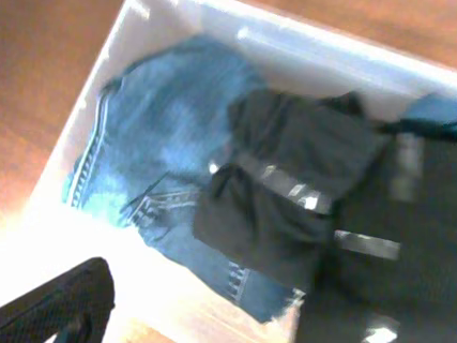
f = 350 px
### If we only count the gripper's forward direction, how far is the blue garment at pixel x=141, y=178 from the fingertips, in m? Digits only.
0.209

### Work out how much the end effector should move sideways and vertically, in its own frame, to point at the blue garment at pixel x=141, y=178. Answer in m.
0.127 to the left / 0.087 down

